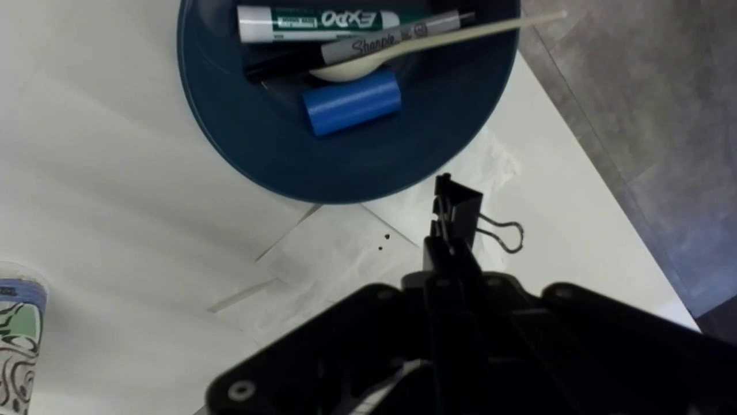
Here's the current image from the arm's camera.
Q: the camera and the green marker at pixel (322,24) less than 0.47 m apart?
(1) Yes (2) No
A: 1
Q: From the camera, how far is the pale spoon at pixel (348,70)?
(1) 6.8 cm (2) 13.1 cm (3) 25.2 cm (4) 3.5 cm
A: 3
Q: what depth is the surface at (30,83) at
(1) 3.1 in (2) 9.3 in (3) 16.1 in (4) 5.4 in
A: 2
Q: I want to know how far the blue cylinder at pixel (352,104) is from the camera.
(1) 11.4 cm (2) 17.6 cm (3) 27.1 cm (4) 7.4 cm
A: 3
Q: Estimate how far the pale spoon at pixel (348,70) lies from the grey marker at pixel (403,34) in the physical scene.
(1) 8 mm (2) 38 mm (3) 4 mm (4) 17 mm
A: 2
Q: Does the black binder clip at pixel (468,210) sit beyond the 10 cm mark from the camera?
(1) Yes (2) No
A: 1
